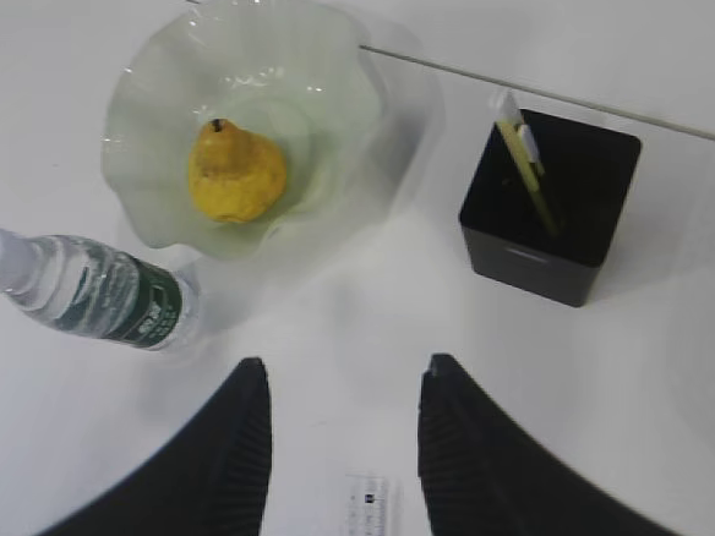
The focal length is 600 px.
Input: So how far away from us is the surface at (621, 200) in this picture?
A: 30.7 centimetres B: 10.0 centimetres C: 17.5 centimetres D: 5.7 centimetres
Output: A
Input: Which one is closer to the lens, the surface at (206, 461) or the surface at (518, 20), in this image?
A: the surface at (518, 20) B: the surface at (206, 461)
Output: B
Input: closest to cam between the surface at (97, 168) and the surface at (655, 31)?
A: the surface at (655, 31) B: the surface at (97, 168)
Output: A
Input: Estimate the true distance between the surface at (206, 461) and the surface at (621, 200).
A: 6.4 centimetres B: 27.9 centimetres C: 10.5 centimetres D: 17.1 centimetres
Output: B
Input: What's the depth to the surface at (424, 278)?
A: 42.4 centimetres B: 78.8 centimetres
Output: A
